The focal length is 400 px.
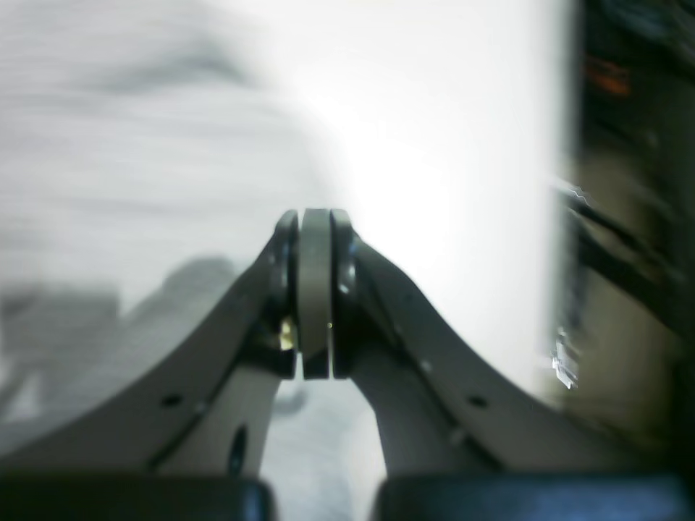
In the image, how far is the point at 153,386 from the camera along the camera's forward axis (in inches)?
2.49

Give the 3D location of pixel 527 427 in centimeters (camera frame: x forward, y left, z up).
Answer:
(5.7, -2.6, -2.4)

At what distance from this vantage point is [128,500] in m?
0.036

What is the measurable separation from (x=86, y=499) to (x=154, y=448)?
0.015 metres

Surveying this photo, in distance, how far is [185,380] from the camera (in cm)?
6.4

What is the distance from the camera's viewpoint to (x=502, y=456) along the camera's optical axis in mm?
50

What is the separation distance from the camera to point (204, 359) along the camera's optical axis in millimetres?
69

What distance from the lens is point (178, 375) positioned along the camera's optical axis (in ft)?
0.215

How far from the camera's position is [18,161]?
0.177 metres

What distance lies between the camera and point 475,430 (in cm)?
5.5

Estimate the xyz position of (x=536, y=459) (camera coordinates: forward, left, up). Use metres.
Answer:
(0.051, -0.024, -0.026)

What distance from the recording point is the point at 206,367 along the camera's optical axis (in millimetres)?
67

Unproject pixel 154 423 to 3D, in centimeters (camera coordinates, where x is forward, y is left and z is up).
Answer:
(5.5, 2.7, -2.3)
